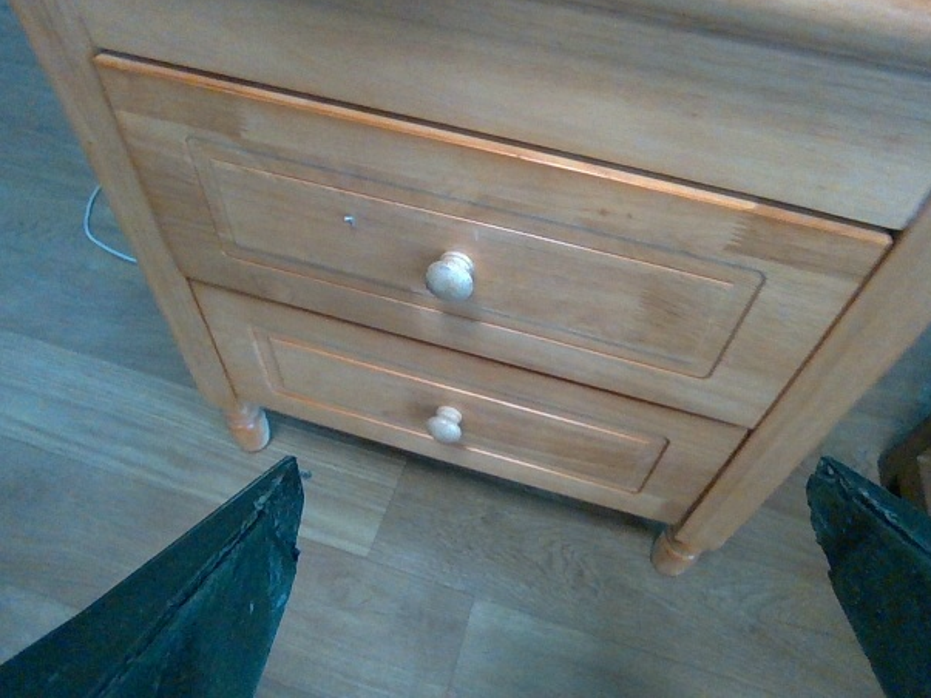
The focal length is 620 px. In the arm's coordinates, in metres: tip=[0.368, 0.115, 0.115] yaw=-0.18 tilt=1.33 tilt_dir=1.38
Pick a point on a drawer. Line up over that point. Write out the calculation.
Drawer: pixel (462, 258)
Spot straight below the gripper: below the image
Error right in the image ≈ -0.019 m
Error up in the image ≈ 0.198 m
Image right, in the arm's axes = (cos(yaw), sin(yaw)) = (cos(-0.18), sin(-0.18)) = (0.984, -0.179)
Image up, in the arm's axes = (-sin(yaw), cos(yaw)) = (0.179, 0.984)
Move = error right · image right + error up · image up = -0.019 · (0.984, -0.179) + 0.198 · (0.179, 0.984) = (0.017, 0.198) m
Goal = tip + move = (0.368, 0.115) + (0.017, 0.198) = (0.385, 0.313) m
Length of the move = √(0.017² + 0.198²) = 0.199 m
Already lined up (within 0.02 m)? 0.199 ≥ 0.02, so no
